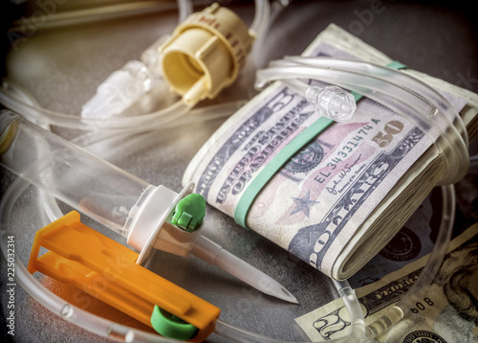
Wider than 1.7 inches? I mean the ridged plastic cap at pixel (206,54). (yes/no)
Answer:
no
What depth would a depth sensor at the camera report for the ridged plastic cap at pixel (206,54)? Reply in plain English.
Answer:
The picture puts the ridged plastic cap at pixel (206,54) at a depth of 11.1 inches.
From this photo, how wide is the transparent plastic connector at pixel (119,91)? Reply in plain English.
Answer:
To fit around the transparent plastic connector at pixel (119,91), the fingers should spread 0.6 inches.
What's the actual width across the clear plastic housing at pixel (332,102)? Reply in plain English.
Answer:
The width across the clear plastic housing at pixel (332,102) works out to 0.5 inches.
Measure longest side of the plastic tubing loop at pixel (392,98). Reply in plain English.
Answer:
The object referred to as the plastic tubing loop at pixel (392,98) is roughly 2.9 inches long.
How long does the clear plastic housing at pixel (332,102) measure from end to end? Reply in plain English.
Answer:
Lengthwise, the clear plastic housing at pixel (332,102) comes in at around 0.7 inches.
